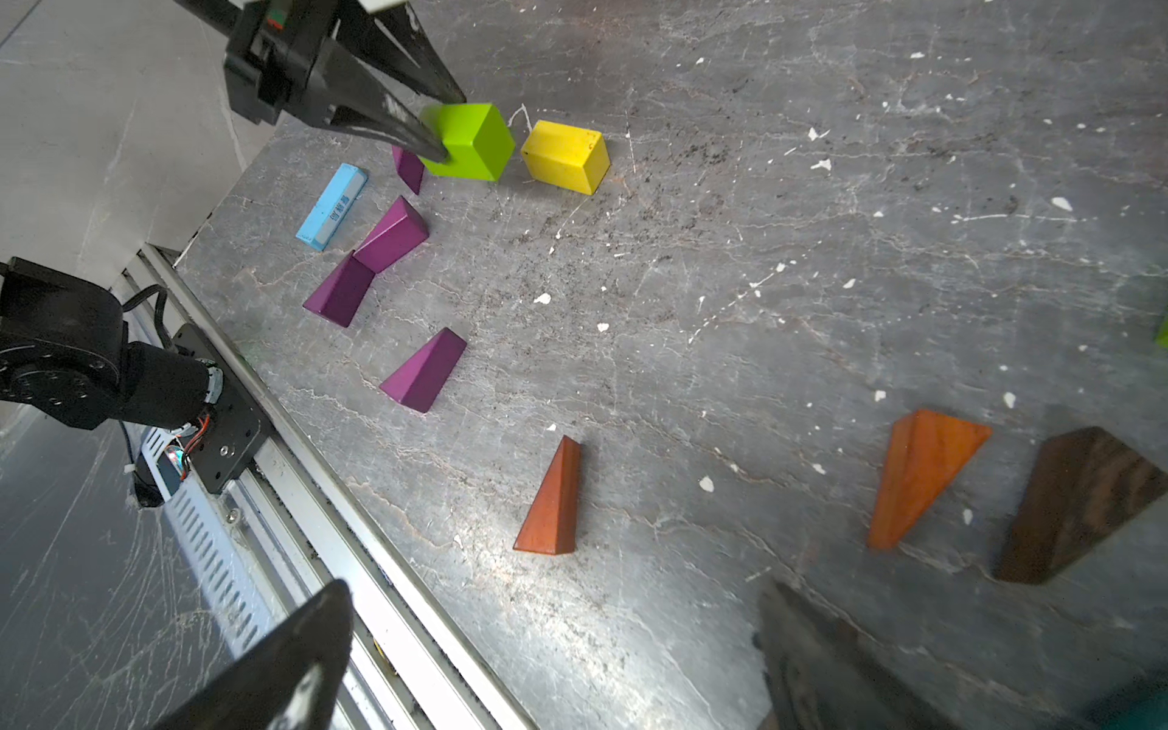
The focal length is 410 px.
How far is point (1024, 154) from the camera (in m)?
0.226
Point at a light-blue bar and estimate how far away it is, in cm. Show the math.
Pixel: (333, 205)
Opposite edges: (308, 245), (358, 167)
Apparent size = sqrt((358 - 308)^2 + (245 - 167)^2) = 93 px
Physical size ≈ 8.7 cm
Distance = focal length * physical size / apparent size = 410 * 8.7 / 93 = 38.4 cm
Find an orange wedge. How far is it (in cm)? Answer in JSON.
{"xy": [922, 473], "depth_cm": 17.1}
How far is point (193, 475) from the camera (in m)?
0.357
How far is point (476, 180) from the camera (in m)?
0.364
